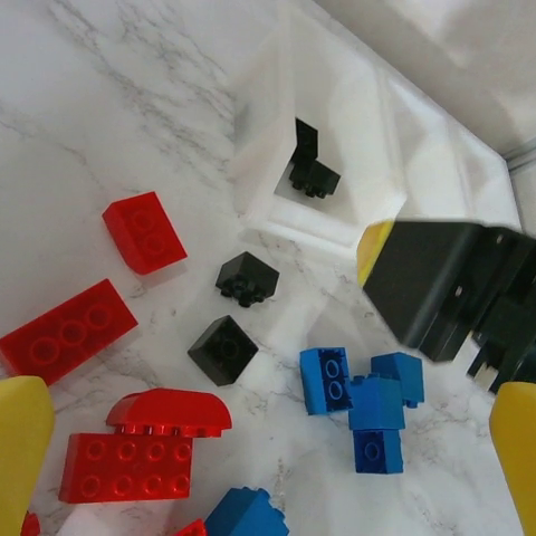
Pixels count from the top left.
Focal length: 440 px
axial distance tip to the oblong red lego located at (154, 412) = 9.1 centimetres.
jaw alignment to the oblong red lego located at (154, 412) = Left by 6.1 centimetres; down by 10.6 centimetres.
side shift to align with the oblong blue lego located at (324, 365) = Right by 3.9 centimetres.
